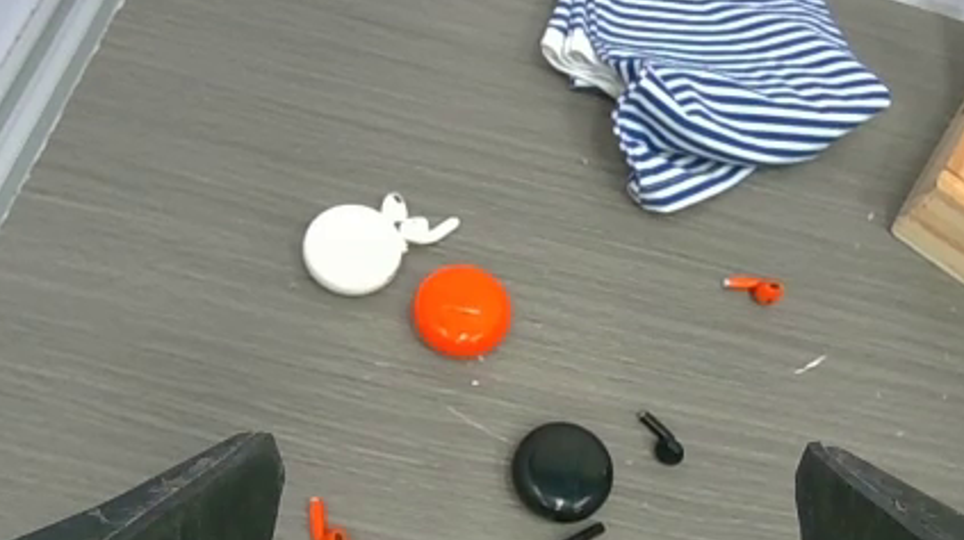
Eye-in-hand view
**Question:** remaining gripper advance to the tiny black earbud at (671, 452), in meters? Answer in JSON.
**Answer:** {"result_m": 0.163}

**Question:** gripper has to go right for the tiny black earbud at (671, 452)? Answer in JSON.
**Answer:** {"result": true}

